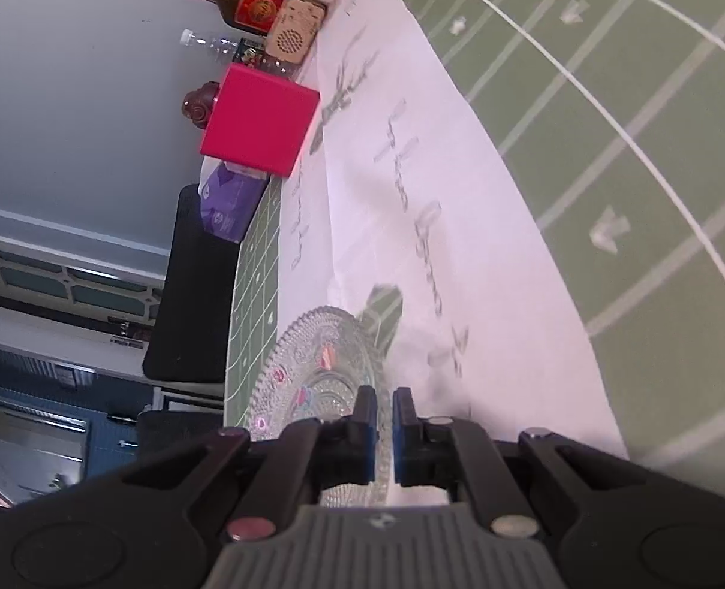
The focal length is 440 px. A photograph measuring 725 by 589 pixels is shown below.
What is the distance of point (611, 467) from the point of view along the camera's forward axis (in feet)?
0.22

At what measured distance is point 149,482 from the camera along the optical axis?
0.07 metres

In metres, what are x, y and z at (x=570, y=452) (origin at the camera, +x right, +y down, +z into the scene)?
(0.040, 0.031, 0.077)

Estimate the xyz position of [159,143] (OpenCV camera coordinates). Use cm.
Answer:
(-45.1, -33.2, 88.5)

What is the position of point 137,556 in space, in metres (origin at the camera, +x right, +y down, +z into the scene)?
(-0.031, 0.035, 0.047)

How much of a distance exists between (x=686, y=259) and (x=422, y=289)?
13.0 cm

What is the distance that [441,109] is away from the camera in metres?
0.23

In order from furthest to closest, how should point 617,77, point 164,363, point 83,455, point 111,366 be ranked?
point 83,455
point 111,366
point 164,363
point 617,77

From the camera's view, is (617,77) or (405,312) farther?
(405,312)

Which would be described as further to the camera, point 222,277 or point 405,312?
point 222,277

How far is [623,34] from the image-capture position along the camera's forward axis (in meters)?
0.12

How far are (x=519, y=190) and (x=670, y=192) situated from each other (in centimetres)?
6.8

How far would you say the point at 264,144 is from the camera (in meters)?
0.50

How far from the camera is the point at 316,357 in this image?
202 millimetres

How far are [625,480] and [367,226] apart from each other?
23.6cm

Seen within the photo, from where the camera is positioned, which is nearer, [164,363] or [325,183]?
[325,183]

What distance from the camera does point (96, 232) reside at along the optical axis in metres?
1.09

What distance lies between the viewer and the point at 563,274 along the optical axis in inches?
5.46

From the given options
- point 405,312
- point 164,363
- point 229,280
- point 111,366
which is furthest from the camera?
point 111,366

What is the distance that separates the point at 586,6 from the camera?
0.463 feet

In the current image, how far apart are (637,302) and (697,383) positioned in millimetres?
30

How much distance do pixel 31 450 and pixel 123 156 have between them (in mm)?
3082

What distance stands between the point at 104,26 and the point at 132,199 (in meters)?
0.47
